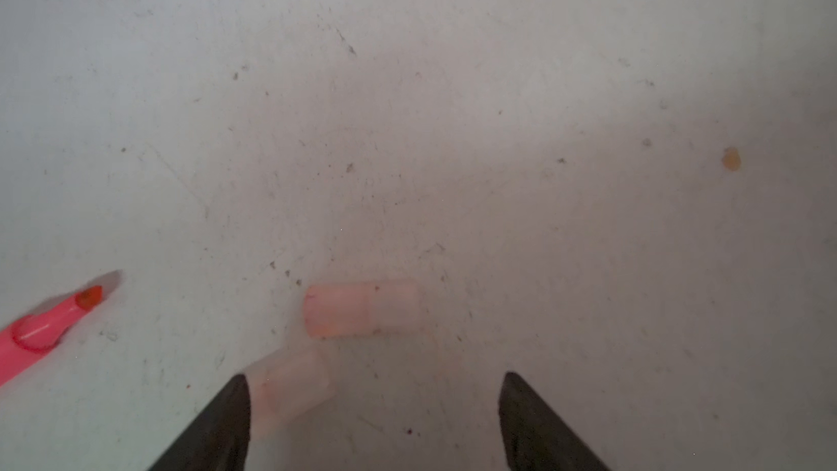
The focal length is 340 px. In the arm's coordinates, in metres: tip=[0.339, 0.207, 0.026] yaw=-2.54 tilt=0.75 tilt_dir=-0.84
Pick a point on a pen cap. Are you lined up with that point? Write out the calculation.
Pen cap: at (288, 378)
Where the gripper would land if lowered straight down: (371, 379)
Gap right in the picture: about -0.027 m
Gap up in the picture: about 0.001 m
Picture right, in the arm's axes = (cos(yaw), sin(yaw)) = (cos(-2.54), sin(-2.54)) = (-0.824, -0.566)
Picture up, in the arm's axes = (-sin(yaw), cos(yaw)) = (0.566, -0.824)
Move = gap right * picture right + gap up * picture up = -0.027 * (-0.824, -0.566) + 0.001 * (0.566, -0.824) = (0.023, 0.014) m
New position = tip + move = (0.339, 0.207) + (0.023, 0.014) = (0.362, 0.221) m
Distance to move = sqrt(0.023^2 + 0.014^2) = 0.027 m
Lined up (within 0.02 m)? 0.027 >= 0.02, so no
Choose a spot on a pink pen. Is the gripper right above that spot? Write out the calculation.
Pink pen: at (3, 357)
Where the gripper would land if lowered straight down: (371, 379)
Gap right in the picture: about -0.118 m
Gap up in the picture: about 0.008 m
Picture right, in the arm's axes = (cos(yaw), sin(yaw)) = (cos(-2.54), sin(-2.54)) = (-0.824, -0.566)
Picture up, in the arm's axes = (-sin(yaw), cos(yaw)) = (0.566, -0.824)
Move = gap right * picture right + gap up * picture up = -0.118 * (-0.824, -0.566) + 0.008 * (0.566, -0.824) = (0.102, 0.060) m
New position = tip + move = (0.339, 0.207) + (0.102, 0.060) = (0.441, 0.267) m
Distance to move = sqrt(0.102^2 + 0.060^2) = 0.118 m
Lined up (within 0.02 m)? 0.118 >= 0.02, so no
